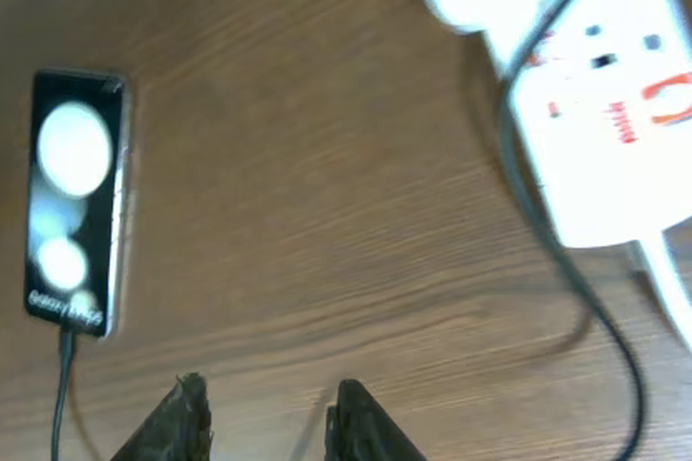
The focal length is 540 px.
At full length, the phone measures close to 16.2 centimeters.
Taking depth into account, the phone seen at <82, 105> and the white adapter seen at <617, 117> are 27.8 centimeters apart.
From the lens, the white adapter seen at <617, 117> is about 21.3 centimeters away.
